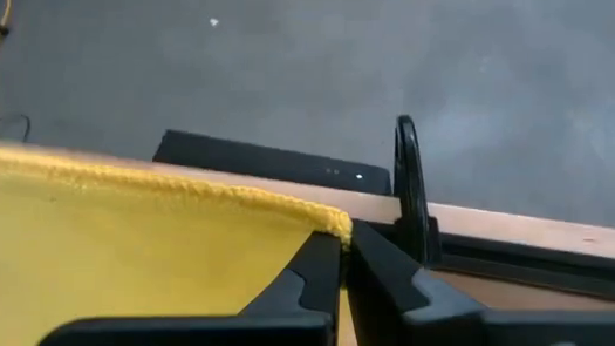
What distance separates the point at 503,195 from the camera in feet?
3.572

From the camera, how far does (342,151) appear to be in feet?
4.063

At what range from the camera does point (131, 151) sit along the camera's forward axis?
1394 millimetres

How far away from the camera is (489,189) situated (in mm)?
1104

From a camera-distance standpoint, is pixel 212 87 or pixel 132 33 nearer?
pixel 212 87

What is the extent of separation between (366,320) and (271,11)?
1.668 m

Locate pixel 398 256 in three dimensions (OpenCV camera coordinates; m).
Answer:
(0.019, 0.018, 0.081)

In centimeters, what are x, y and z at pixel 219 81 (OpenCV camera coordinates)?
(-33.7, -35.2, 146.2)

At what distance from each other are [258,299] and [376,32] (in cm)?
150.3

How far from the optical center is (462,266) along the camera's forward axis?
0.225m

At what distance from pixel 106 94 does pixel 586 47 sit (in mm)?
1777

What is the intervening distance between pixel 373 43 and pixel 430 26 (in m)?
0.221

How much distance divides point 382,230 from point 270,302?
18.5cm

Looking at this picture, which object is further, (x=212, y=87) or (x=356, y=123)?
(x=212, y=87)

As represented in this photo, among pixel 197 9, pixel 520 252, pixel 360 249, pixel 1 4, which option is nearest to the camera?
pixel 360 249

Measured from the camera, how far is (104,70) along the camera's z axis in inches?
63.11

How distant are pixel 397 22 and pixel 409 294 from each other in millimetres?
1528

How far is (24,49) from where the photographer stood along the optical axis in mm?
1758

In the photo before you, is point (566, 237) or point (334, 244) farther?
point (566, 237)

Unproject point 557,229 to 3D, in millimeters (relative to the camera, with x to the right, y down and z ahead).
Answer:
(149, 34, 226)

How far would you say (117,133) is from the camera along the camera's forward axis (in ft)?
4.731

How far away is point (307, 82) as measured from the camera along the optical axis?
138.5 centimetres

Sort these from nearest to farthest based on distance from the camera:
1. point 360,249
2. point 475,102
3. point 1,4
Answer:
point 360,249
point 475,102
point 1,4
